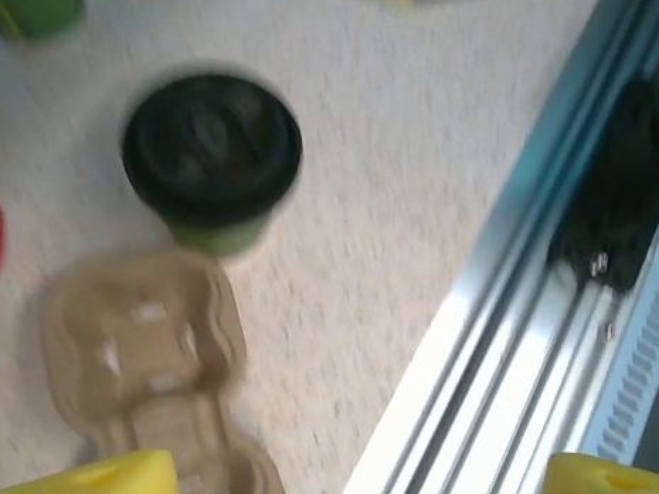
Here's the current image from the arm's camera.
Should an alarm that triggers when the takeout coffee at (213, 149) is right of the gripper in the camera view stay silent?
A) yes
B) no
=> A
If the gripper moves left in the camera's view, relative to the takeout coffee at (213, 149) is it heading toward it or away from it?
A) toward it
B) away from it
=> A
